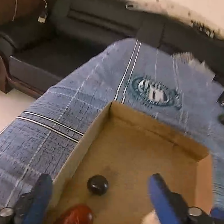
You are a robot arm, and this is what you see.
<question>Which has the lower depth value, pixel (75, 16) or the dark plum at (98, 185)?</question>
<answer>the dark plum at (98, 185)</answer>
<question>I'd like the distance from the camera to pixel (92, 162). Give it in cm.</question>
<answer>23.3 cm</answer>
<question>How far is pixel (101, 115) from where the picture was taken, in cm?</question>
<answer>25.9 cm</answer>
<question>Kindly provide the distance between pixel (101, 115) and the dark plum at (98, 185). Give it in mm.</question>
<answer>103 mm</answer>
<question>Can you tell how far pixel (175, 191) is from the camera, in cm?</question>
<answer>23.6 cm</answer>
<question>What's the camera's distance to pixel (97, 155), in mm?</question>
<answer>244 mm</answer>
